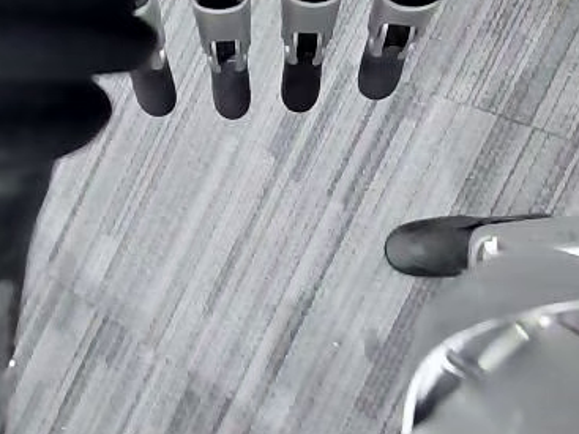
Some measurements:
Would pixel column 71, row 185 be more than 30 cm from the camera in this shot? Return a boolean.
True
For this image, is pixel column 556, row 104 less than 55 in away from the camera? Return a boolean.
True
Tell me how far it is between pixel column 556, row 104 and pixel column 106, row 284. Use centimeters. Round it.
62
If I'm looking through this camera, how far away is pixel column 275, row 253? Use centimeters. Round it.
64
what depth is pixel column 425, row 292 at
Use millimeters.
599
